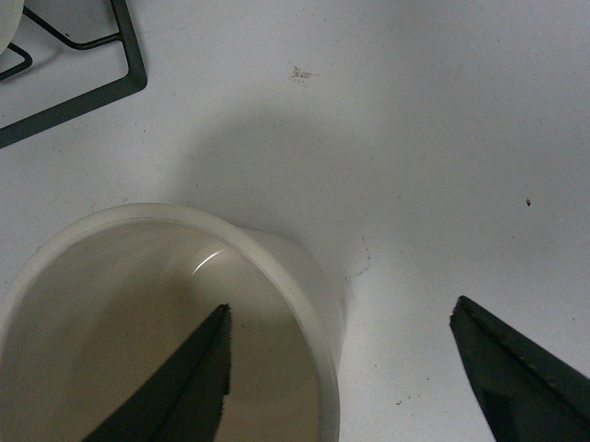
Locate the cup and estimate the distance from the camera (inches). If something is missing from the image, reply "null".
<285, 277>, 3.4 inches

